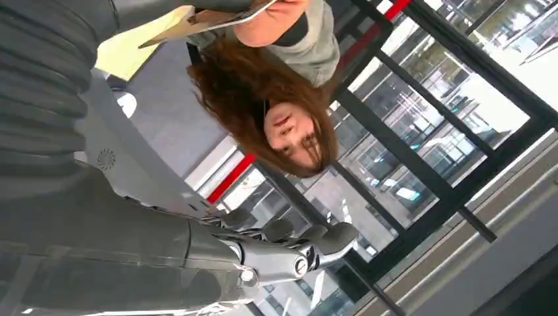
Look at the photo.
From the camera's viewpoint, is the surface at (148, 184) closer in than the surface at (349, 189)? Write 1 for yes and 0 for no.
1
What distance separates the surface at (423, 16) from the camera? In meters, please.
3.42 meters.
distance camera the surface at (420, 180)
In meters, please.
3.38 meters.
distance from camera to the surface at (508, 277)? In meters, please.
2.93 meters.
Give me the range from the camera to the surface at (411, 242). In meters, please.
3.33 meters.
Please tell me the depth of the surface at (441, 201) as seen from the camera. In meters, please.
3.29 meters.
